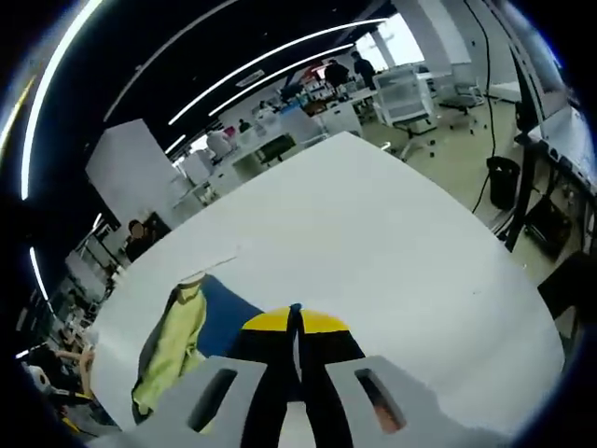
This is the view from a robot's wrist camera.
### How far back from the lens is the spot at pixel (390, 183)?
39.7 cm

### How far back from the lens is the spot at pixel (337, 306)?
25.2 cm

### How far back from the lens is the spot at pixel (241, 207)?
75.1 cm

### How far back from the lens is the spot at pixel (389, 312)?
20.5 cm

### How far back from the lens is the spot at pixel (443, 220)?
25.2 cm

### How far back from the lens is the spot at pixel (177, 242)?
89.0 cm

